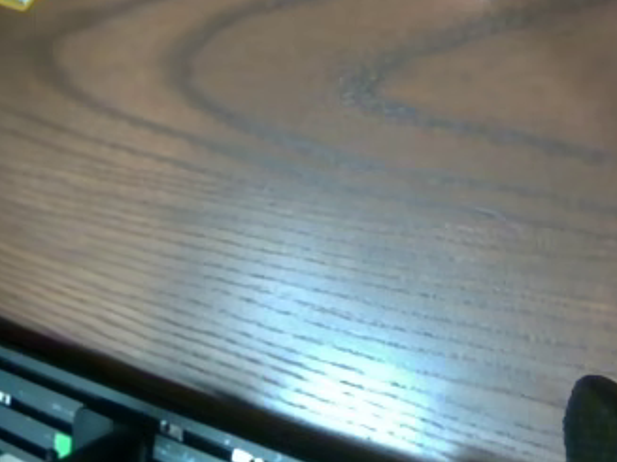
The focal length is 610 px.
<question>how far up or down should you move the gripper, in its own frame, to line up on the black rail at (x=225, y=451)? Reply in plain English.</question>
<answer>The gripper's vertical error to the black rail at (x=225, y=451), expressed in its own frame, is 0.151 metres down.</answer>
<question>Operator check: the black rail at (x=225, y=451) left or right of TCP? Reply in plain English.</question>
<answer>From the hand's current position, the black rail at (x=225, y=451) is to the left.</answer>
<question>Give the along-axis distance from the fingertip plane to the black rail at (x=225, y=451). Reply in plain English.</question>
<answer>Only counting the approach direction, the black rail at (x=225, y=451) is forward of the fingertip plane by 0.137 metres.</answer>
